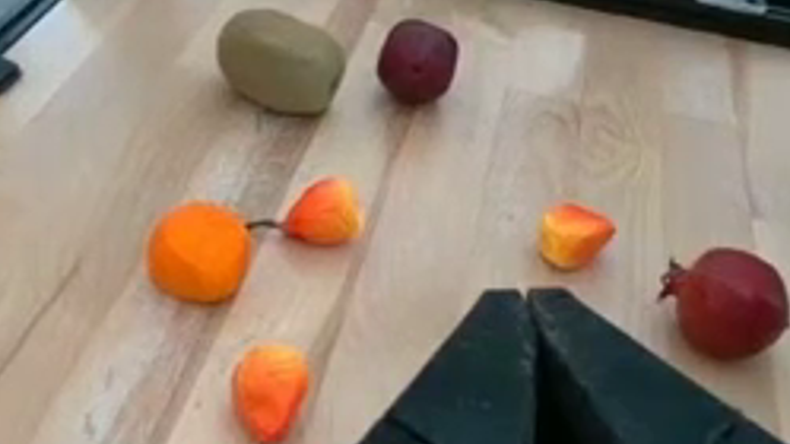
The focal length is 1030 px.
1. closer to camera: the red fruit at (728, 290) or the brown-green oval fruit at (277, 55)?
The red fruit.
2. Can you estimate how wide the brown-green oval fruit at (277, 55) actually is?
4.7 centimetres.
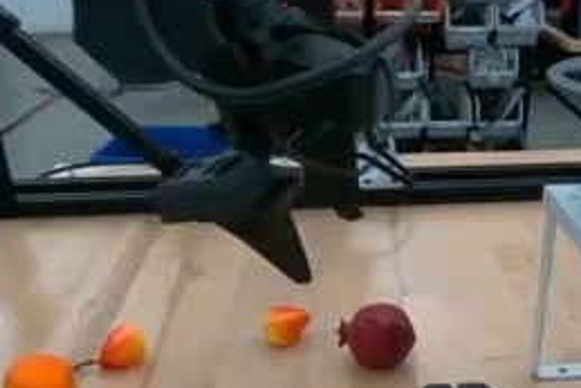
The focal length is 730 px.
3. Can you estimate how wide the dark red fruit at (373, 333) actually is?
4.7 centimetres.
